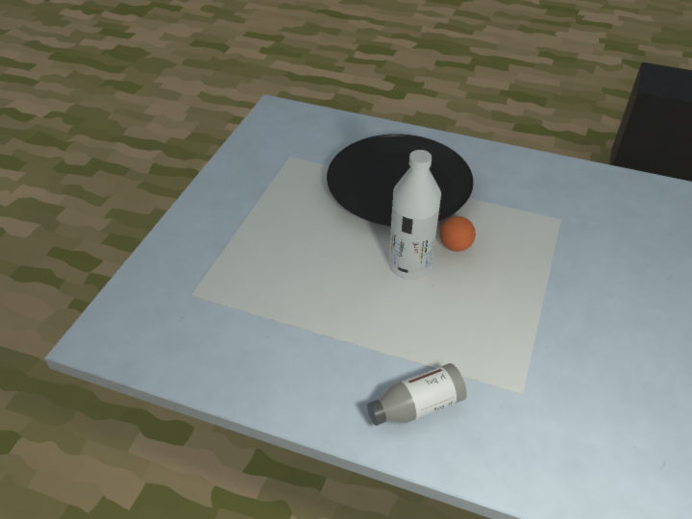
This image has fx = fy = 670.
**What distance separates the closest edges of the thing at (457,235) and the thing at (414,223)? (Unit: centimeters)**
about 2.4 cm

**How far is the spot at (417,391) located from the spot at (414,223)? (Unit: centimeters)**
about 24.7 cm

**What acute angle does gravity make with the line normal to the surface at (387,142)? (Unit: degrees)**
about 22 deg

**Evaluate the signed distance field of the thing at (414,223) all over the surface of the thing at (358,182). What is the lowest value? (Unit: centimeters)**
about 3.3 cm

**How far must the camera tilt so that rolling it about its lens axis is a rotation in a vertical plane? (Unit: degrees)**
about 45 deg

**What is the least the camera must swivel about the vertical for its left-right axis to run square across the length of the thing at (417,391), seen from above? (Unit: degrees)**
about 66 deg

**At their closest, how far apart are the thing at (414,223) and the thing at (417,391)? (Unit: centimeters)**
about 18.3 cm

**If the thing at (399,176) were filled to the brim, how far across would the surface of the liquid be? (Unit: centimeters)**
about 25.7 cm

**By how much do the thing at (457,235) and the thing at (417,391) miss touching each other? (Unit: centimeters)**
about 23.0 cm

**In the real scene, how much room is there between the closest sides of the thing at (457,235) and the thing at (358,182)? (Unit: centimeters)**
about 2.1 cm

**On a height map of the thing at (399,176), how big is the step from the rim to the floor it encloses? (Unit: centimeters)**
about 1.6 cm

